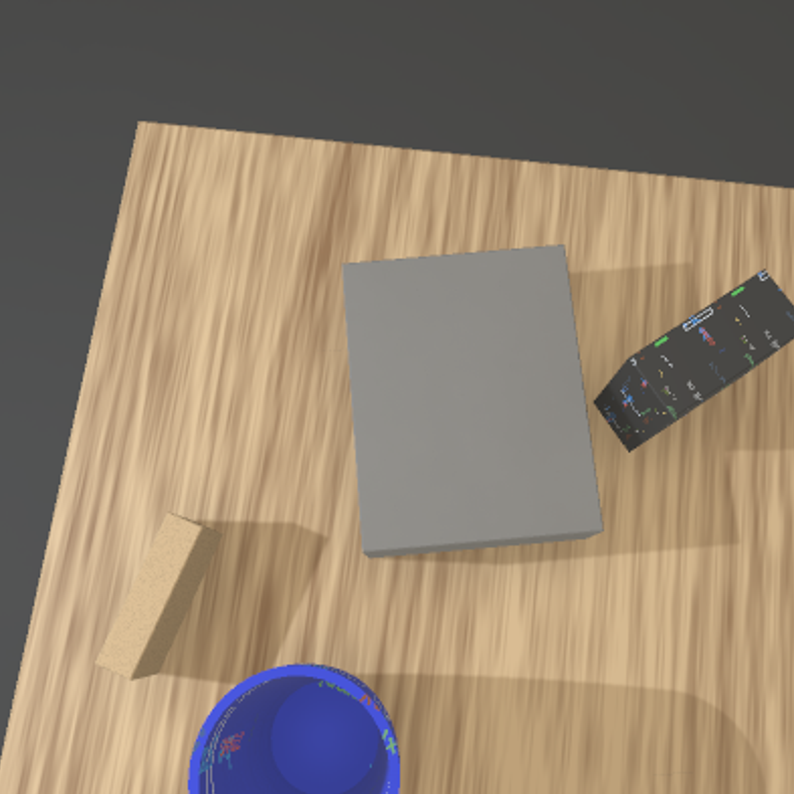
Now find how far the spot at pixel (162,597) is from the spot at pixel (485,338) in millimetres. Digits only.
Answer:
241
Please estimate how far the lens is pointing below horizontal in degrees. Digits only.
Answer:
77
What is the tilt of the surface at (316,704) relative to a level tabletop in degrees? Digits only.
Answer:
0
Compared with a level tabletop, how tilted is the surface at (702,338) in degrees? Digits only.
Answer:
0
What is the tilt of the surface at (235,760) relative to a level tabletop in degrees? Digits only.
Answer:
85
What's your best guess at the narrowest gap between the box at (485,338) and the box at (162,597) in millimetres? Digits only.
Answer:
92
